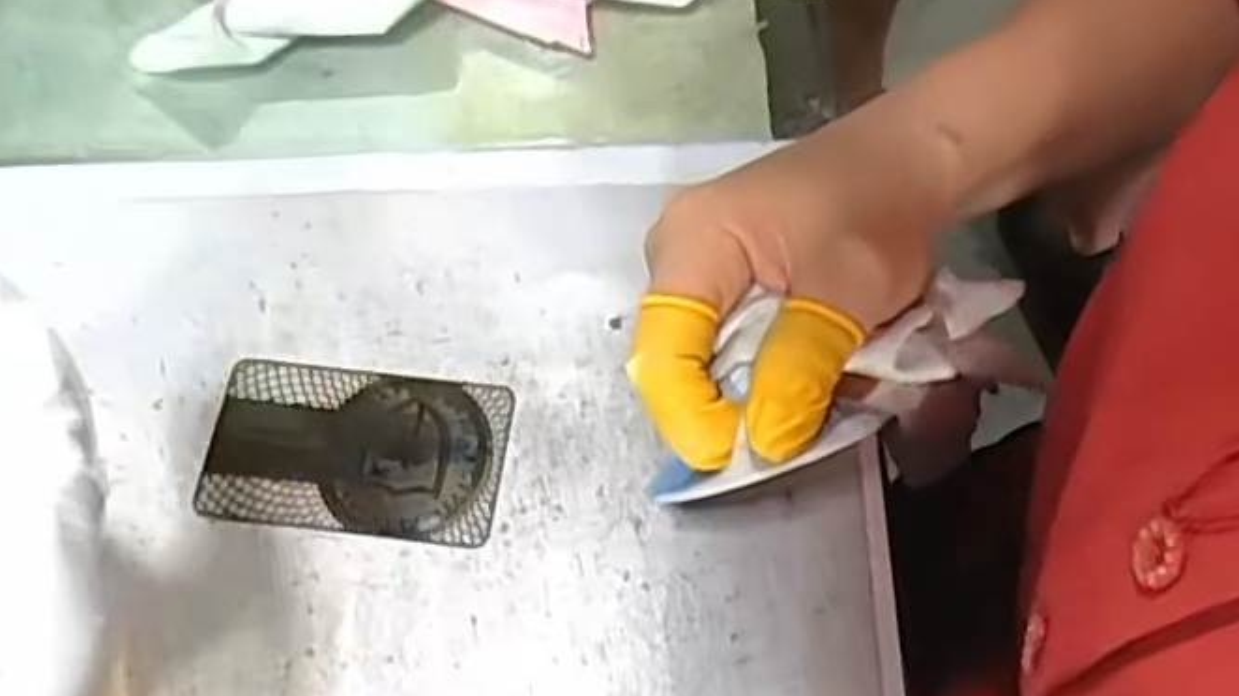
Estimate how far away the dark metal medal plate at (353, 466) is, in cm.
31.1
